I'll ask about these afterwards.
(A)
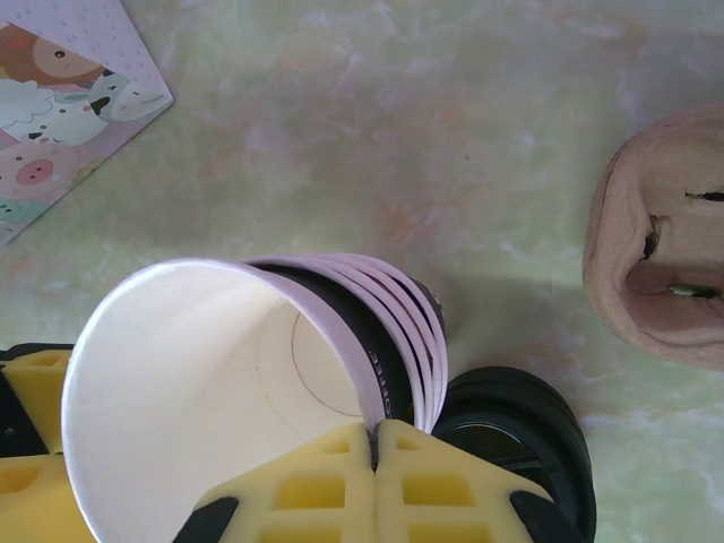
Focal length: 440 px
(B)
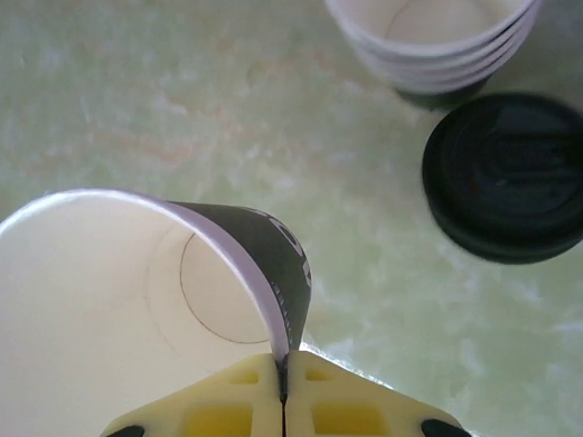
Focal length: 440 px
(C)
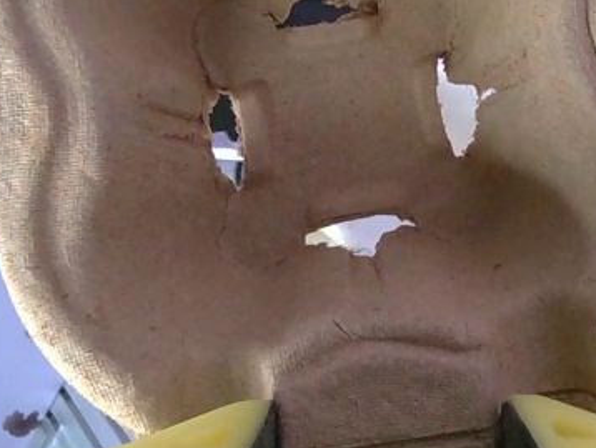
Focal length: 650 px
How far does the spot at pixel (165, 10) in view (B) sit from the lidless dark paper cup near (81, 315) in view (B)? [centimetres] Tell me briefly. About 33.8 centimeters apart.
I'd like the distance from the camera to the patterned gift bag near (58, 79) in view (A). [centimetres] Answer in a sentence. It's 25.7 centimeters away.
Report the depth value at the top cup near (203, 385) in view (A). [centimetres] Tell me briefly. Roughly 14.8 centimeters.
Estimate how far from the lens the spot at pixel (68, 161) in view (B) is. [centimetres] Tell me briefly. Estimated at 42.2 centimeters.
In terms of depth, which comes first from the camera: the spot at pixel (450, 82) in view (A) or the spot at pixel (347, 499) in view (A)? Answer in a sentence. The nearer one is the spot at pixel (347, 499) in view (A).
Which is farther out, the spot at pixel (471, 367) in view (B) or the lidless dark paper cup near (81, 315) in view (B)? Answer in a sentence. It's the spot at pixel (471, 367) in view (B).
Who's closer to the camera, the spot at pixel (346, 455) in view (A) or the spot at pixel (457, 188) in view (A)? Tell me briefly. Looks like the spot at pixel (346, 455) in view (A).
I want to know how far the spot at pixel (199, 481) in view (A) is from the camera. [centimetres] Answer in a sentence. The camera is 13.8 centimeters from the spot at pixel (199, 481) in view (A).
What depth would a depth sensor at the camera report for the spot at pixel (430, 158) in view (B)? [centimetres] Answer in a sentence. Its depth is about 23.5 centimeters.
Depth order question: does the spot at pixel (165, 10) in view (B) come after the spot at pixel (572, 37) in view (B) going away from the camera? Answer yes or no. yes
